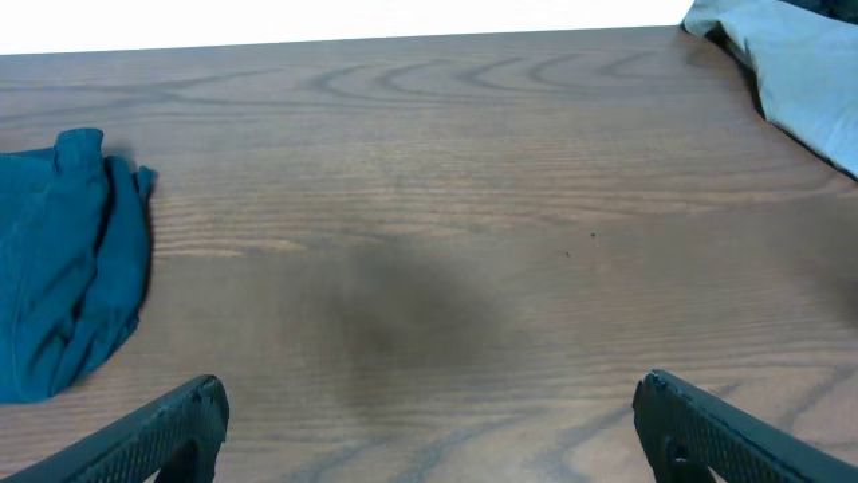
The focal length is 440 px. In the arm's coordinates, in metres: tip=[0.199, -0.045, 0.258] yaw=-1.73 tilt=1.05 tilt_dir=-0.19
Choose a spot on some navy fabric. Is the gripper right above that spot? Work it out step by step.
Navy fabric: at (73, 192)
Going straight down, the gripper lands: below the image
Offset right in the image: about -0.313 m
Offset up in the image: about 0.230 m
Image right, in the arm's axes = (cos(yaw), sin(yaw)) = (cos(-1.73), sin(-1.73)) = (-0.159, -0.987)
Image up, in the arm's axes = (-sin(yaw), cos(yaw)) = (0.987, -0.159)
Move = offset right * image right + offset up * image up = -0.313 * (-0.159, -0.987) + 0.230 * (0.987, -0.159) = (0.277, 0.272) m
Goal = tip + move = (0.199, -0.045) + (0.277, 0.272) = (0.476, 0.227) m
Length of the move = sqrt(0.277^2 + 0.272^2) = 0.388 m
Lined up (within 0.02 m)? 0.388 >= 0.02, so no
